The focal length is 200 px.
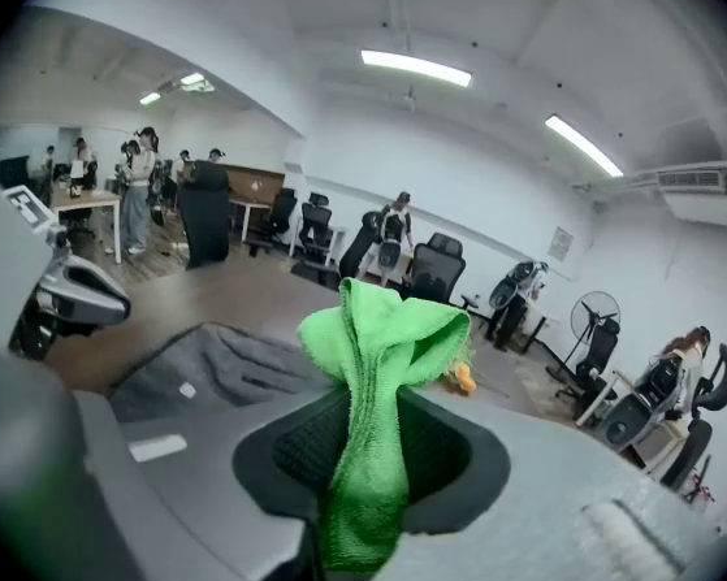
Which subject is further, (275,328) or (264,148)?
(264,148)

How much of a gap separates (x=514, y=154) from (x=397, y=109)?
2.03 m

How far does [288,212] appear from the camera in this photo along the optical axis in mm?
3218

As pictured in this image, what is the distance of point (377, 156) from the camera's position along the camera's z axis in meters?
2.84

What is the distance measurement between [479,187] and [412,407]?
353.2 centimetres

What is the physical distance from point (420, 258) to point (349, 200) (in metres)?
2.11

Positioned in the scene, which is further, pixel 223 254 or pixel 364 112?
pixel 364 112

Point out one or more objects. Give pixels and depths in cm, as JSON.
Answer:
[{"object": "green cloth", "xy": [375, 382], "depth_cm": 8.6}]

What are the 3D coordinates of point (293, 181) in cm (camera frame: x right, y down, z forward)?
(-129.5, -198.1, 322.5)

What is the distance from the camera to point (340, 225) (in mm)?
3403

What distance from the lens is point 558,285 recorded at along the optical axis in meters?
2.64

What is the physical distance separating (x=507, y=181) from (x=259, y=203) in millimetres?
4334

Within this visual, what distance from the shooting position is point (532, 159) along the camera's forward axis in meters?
2.19

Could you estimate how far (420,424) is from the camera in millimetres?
72

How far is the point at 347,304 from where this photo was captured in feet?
0.36

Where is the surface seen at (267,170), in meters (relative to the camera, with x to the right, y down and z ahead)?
(-1.867, -2.281, 3.243)

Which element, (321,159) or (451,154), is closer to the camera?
(451,154)

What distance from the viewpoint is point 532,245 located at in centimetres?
260.8
